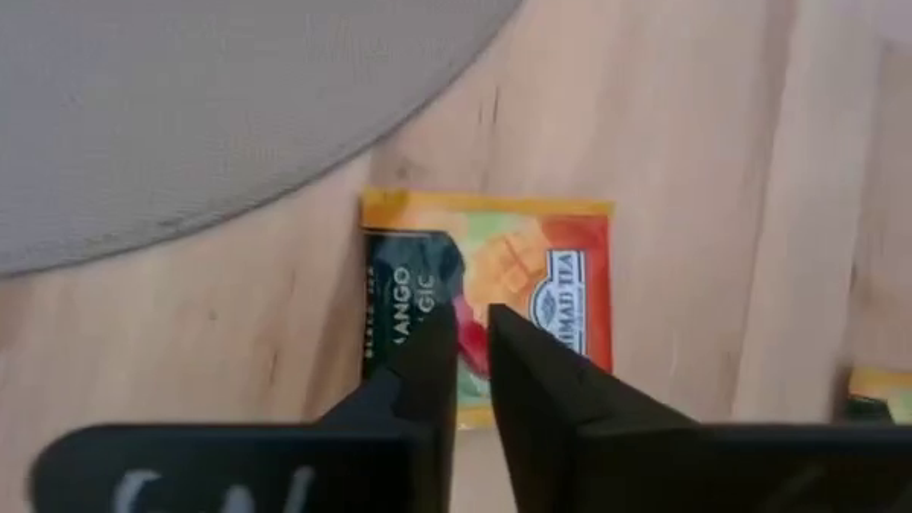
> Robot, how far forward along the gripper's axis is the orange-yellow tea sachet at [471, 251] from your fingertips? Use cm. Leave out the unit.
3.1
